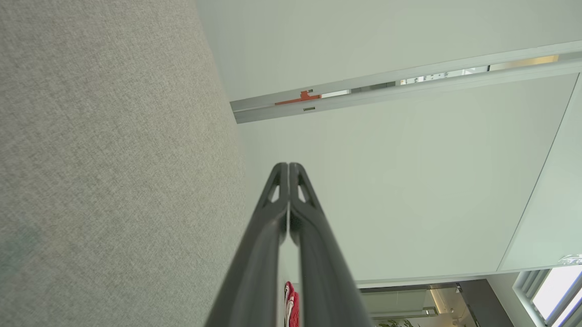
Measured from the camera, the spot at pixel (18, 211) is 4.5 inches away.
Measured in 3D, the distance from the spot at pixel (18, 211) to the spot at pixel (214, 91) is 11.1 inches.
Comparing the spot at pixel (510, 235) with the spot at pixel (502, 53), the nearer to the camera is the spot at pixel (502, 53).
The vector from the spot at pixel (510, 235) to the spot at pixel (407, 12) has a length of 39.2 inches.
